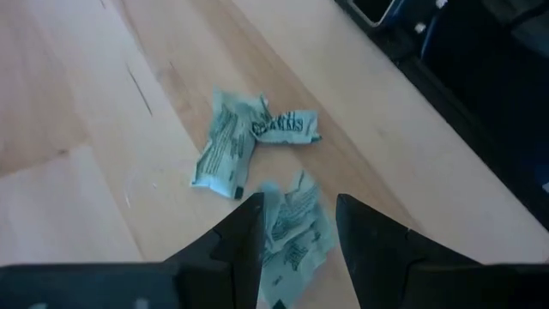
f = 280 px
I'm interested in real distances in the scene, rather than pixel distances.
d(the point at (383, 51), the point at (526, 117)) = 0.11 metres
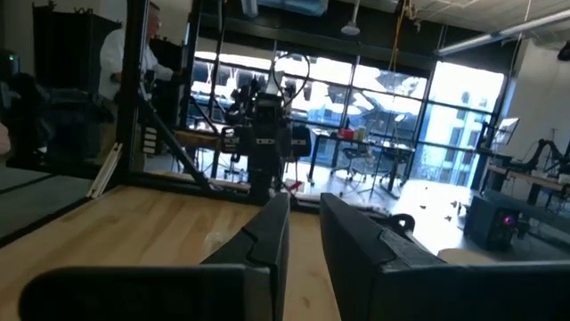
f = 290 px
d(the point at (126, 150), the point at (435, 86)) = 4.91 metres
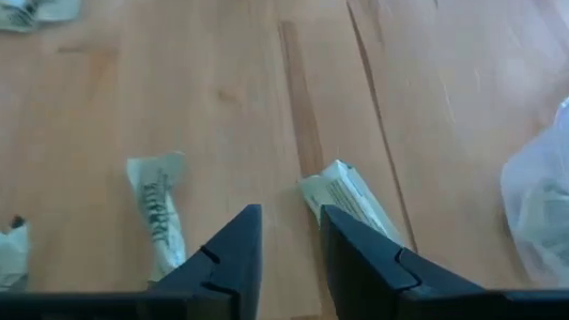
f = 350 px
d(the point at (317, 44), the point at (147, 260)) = 0.14 metres
